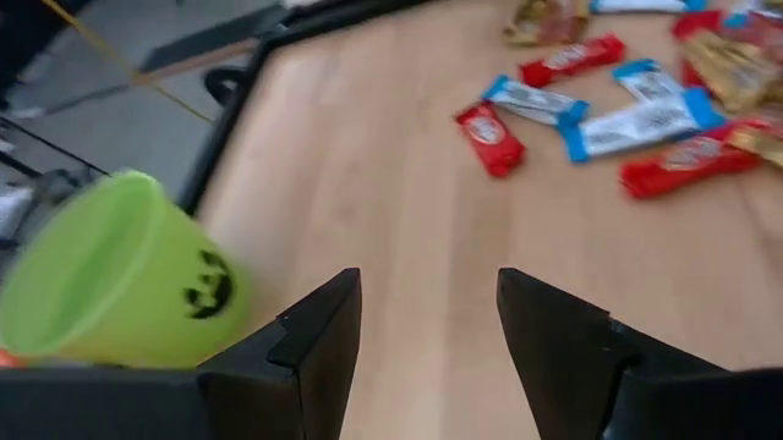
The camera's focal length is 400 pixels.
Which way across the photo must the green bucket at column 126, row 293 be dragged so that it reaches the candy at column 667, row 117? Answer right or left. right
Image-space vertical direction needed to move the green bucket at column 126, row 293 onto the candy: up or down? up
